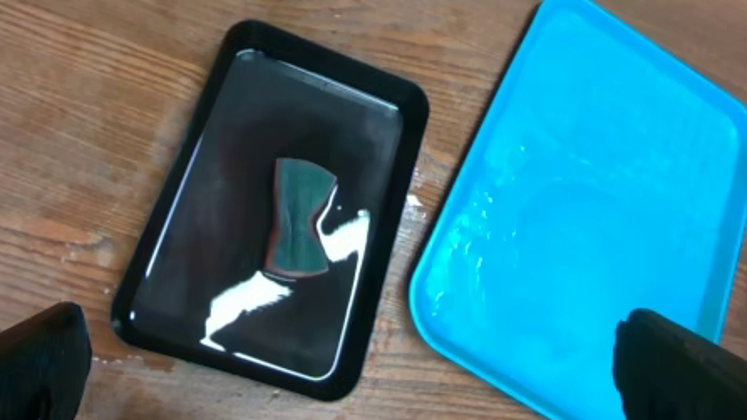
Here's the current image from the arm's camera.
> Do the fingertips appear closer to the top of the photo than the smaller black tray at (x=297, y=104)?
no
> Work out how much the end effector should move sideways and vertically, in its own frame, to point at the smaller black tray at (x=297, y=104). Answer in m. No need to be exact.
left: 0.05 m and down: 0.11 m
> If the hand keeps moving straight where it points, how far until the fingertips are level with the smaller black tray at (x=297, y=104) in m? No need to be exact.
0.38 m
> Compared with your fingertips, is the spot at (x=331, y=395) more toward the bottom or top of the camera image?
bottom
